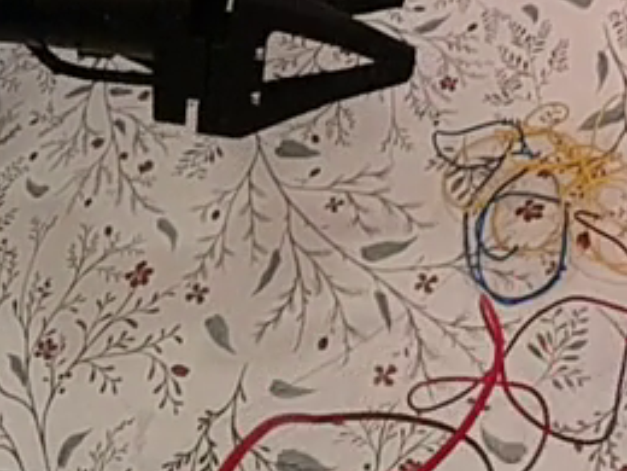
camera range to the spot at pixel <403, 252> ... 49.2 cm.
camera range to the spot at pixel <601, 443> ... 39.1 cm.
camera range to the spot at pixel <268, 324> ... 48.0 cm.
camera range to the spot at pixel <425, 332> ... 45.5 cm.
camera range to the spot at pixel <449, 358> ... 44.1 cm.
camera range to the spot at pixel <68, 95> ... 66.4 cm.
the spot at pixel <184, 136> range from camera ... 59.7 cm.
